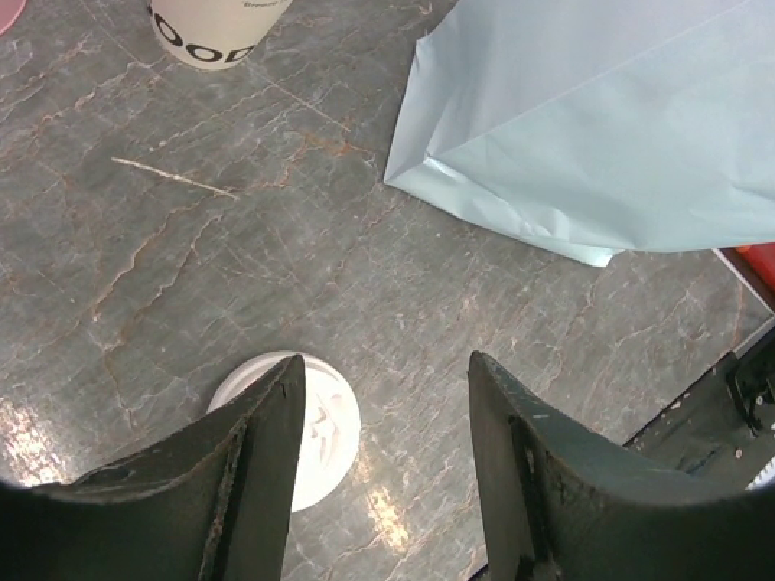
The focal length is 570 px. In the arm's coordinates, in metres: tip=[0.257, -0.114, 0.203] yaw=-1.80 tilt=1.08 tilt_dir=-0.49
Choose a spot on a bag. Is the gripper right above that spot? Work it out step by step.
Bag: pixel (606, 100)
Where the gripper would land: (244, 373)
Gap right in the picture ≈ 0.112 m
Gap up in the picture ≈ 0.109 m
Picture right, in the arm's axes = (cos(yaw), sin(yaw)) = (cos(-1.80), sin(-1.80)) = (-0.227, -0.974)
Picture up, in the arm's axes = (-sin(yaw), cos(yaw)) = (0.974, -0.227)
Move = gap right · picture right + gap up · picture up = 0.112 · (-0.227, -0.974) + 0.109 · (0.974, -0.227) = (0.081, -0.134) m
Target = tip + move = (0.257, -0.114) + (0.081, -0.134) = (0.338, -0.248) m
Length of the move = √(0.081² + (-0.134)²) = 0.157 m
Lined up (within 0.02 m)? 0.157 ≥ 0.02, so no
